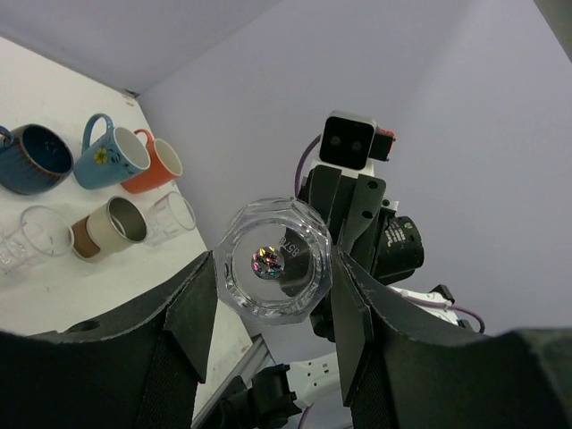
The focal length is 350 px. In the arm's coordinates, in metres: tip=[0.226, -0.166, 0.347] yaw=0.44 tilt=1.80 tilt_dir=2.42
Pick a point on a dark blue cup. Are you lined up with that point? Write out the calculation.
Dark blue cup: at (24, 173)
Going straight down, the gripper lands at: (272, 274)
Gap right in the picture: about -0.135 m
Gap up in the picture: about 0.295 m
Picture right, in the arm's axes = (cos(yaw), sin(yaw)) = (cos(0.44), sin(0.44)) = (0.905, 0.426)
Picture up, in the arm's axes = (-sin(yaw), cos(yaw)) = (-0.426, 0.905)
Move = gap right * picture right + gap up * picture up = -0.135 * (0.905, 0.426) + 0.295 * (-0.426, 0.905) = (-0.248, 0.209) m
Target = tip + move = (0.226, -0.166) + (-0.248, 0.209) = (-0.022, 0.043) m
Length of the move = sqrt((-0.248)^2 + 0.209^2) = 0.324 m
Lined up (within 0.02 m)? 0.324 >= 0.02, so no
